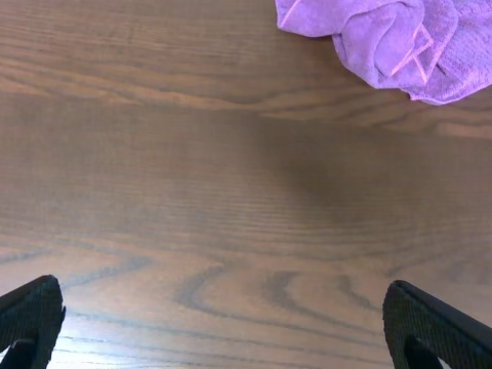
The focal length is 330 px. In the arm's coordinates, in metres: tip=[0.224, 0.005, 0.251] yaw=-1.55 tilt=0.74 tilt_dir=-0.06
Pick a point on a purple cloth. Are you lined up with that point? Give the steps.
Purple cloth: pixel (431, 47)
Where the gripper would land if lowered vertically: (201, 293)
Error right in the image ≈ 0.271 m
Error up in the image ≈ 0.285 m
Image right, in the arm's axes = (cos(yaw), sin(yaw)) = (cos(-1.55), sin(-1.55)) = (0.021, -1.000)
Image up, in the arm's axes = (-sin(yaw), cos(yaw)) = (1.000, 0.021)
Move = error right × image right + error up × image up = 0.271 × (0.021, -1.000) + 0.285 × (1.000, 0.021) = (0.291, -0.265) m
New position = tip + move = (0.224, 0.005) + (0.291, -0.265) = (0.515, -0.260) m
Distance to move = √(0.291² + (-0.265)²) = 0.394 m
Lined up (within 0.02 m)? 0.394 ≥ 0.02, so no
